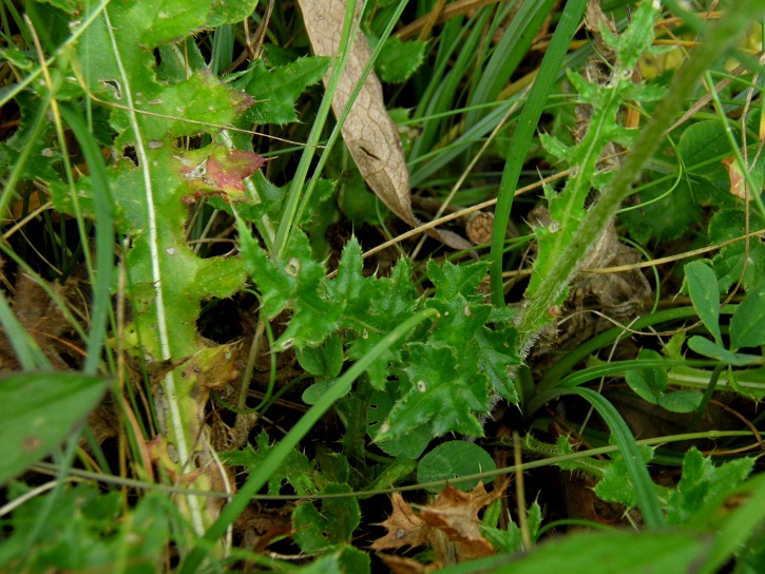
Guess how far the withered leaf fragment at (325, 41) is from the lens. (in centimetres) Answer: 21.9
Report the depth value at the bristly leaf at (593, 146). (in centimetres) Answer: 18.4
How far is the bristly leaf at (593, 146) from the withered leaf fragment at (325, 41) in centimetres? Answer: 7.0
